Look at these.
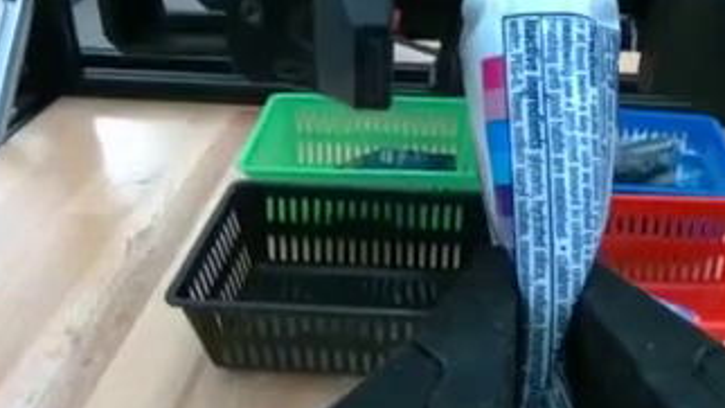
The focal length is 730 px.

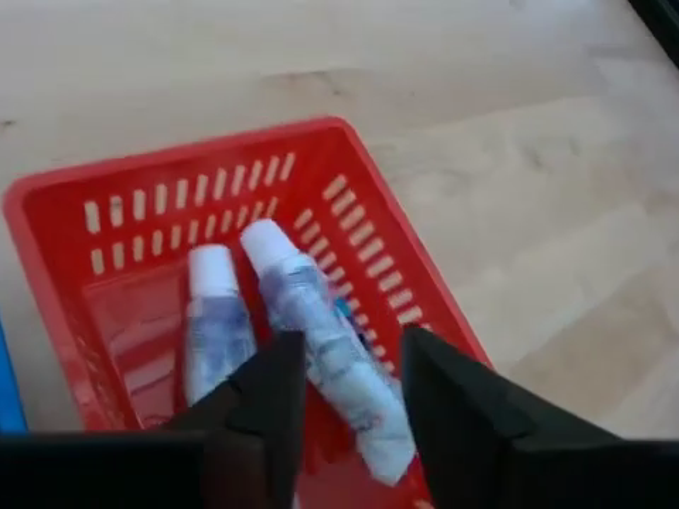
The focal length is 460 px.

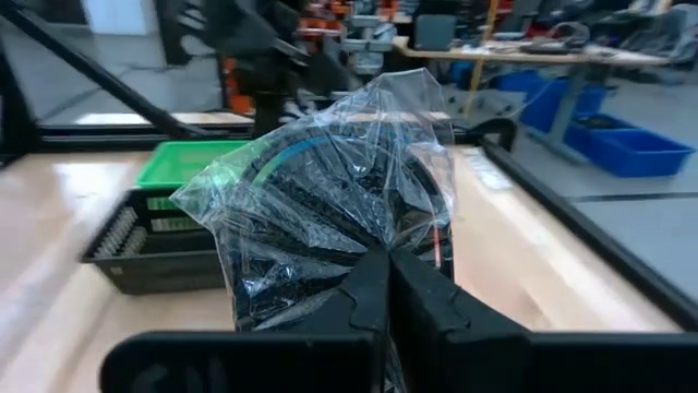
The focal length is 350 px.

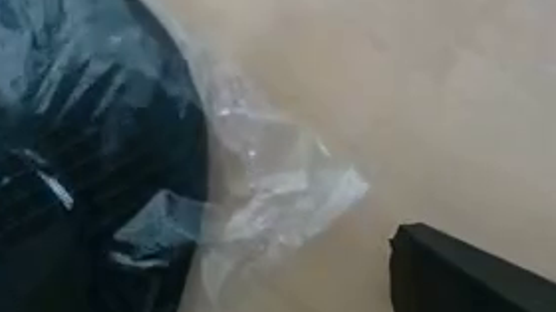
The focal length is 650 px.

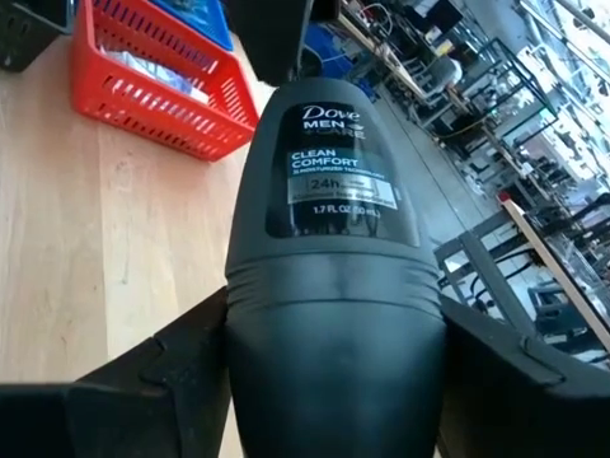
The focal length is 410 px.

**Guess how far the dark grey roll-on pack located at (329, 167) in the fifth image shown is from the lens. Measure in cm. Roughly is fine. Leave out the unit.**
9

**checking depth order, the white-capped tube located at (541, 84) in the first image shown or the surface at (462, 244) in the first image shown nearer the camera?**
white-capped tube located at (541, 84) in the first image shown

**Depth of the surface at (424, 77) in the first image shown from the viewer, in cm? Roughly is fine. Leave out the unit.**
64

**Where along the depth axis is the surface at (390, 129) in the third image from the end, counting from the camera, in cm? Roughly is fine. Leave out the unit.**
13

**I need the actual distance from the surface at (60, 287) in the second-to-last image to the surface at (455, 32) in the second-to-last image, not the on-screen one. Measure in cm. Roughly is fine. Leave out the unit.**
8

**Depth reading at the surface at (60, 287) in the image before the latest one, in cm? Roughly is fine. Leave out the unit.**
8

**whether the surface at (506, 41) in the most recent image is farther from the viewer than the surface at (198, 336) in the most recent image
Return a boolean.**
True

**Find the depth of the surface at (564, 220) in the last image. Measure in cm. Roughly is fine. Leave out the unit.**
237

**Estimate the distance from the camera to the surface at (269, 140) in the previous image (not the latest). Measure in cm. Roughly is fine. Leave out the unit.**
12

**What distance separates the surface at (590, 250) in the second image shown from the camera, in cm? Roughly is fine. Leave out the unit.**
31

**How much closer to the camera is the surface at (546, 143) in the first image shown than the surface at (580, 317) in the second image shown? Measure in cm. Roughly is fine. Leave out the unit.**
18

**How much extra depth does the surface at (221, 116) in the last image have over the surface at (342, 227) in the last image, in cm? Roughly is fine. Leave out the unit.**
24

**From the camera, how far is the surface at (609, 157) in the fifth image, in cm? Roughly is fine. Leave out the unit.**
398

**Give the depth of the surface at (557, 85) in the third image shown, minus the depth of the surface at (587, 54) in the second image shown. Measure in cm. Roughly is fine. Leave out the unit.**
237

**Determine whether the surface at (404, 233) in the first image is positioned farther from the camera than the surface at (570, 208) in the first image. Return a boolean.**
True

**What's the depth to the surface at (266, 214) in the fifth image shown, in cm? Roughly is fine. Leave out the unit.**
8

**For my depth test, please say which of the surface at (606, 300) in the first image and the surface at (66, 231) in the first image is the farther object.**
surface at (66, 231) in the first image

